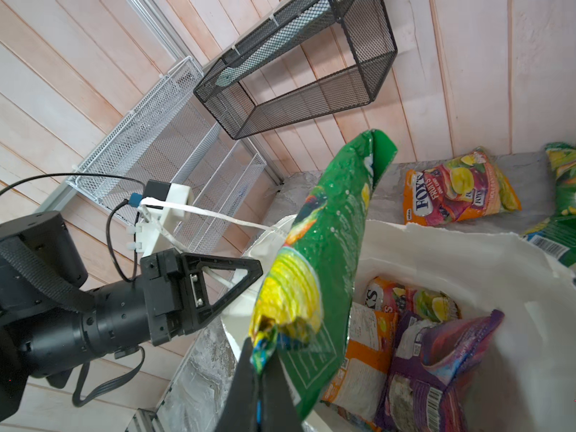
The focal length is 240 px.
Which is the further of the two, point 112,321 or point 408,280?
point 408,280

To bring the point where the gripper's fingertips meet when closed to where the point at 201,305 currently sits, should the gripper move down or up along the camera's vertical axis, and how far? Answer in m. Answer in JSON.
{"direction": "down", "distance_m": 0.026}

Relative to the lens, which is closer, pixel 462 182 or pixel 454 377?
pixel 454 377

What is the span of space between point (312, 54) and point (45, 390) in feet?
2.772

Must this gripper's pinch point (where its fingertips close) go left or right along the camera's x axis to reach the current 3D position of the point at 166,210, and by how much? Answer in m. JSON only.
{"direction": "left", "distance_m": 0.108}

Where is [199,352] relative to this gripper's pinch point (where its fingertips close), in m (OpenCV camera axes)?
(-0.210, 0.269, 0.485)

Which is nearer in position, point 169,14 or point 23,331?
point 23,331

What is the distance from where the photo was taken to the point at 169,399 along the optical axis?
0.547 meters

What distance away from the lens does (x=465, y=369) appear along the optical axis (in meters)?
0.230

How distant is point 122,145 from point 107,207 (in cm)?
12.7

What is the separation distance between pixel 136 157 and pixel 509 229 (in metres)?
0.632

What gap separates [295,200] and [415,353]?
49.3 cm

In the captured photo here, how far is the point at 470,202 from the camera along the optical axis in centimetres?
42.7

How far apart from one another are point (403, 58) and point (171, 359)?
825 mm

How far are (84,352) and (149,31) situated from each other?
646mm

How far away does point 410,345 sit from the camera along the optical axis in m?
0.287

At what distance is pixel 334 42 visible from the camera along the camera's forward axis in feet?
1.461

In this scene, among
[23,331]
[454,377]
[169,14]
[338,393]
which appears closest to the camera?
[23,331]

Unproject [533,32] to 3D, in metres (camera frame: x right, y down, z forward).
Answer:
(0.305, -0.217, 0.345)

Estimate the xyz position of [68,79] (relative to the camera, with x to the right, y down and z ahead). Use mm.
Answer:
(-446, -262, 432)

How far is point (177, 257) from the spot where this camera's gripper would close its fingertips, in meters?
0.128

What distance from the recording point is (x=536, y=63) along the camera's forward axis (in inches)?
14.42

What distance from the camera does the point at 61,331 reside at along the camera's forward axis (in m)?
0.169

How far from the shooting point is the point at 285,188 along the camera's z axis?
0.785 meters

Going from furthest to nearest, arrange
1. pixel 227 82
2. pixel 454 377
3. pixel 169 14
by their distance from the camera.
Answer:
pixel 169 14
pixel 227 82
pixel 454 377

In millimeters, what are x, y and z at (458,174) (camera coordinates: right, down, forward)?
(287, -67, 453)

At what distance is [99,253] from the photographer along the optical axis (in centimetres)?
49.8
